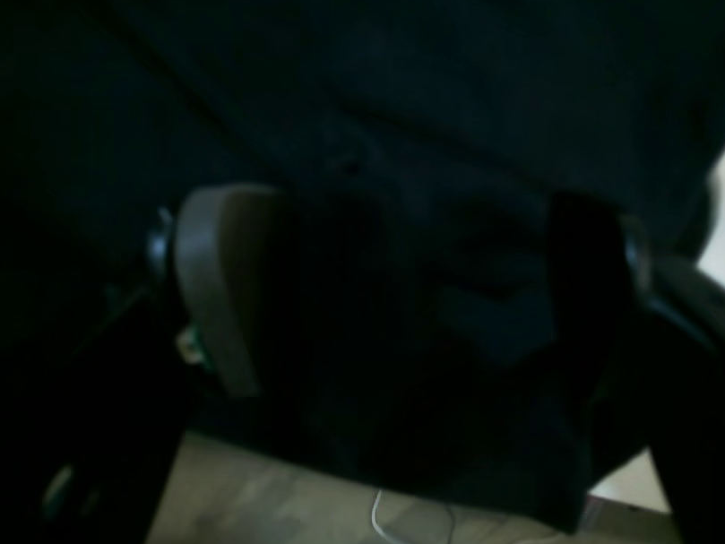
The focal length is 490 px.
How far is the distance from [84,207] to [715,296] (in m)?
0.12

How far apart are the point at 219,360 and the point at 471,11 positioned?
91 mm

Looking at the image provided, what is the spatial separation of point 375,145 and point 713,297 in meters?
0.07

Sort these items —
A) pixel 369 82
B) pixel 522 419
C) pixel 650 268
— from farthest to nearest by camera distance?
pixel 522 419
pixel 369 82
pixel 650 268

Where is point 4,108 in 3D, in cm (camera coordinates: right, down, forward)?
(-9.0, -4.1, 13.3)

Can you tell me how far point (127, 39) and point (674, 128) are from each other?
0.15 meters

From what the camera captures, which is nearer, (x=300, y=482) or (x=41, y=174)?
(x=41, y=174)

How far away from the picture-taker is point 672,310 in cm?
6.2

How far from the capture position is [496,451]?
0.15m

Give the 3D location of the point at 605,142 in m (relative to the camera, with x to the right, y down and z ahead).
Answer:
(0.059, -0.032, 0.113)

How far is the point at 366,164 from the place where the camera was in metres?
0.11

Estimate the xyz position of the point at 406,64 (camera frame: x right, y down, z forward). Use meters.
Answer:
(0.010, -0.045, 0.105)

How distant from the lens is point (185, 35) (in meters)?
0.13

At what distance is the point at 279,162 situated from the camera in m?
0.11

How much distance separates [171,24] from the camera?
0.13 m

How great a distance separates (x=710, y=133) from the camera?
12.3 cm

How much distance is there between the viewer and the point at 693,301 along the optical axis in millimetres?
61

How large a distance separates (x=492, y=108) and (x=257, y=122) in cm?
5.3

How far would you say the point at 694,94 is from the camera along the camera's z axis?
0.423 feet

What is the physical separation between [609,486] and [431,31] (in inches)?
6.65

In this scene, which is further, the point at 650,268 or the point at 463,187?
the point at 463,187

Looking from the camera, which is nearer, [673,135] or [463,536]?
[673,135]

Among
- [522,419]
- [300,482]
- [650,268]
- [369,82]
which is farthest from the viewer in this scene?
[300,482]
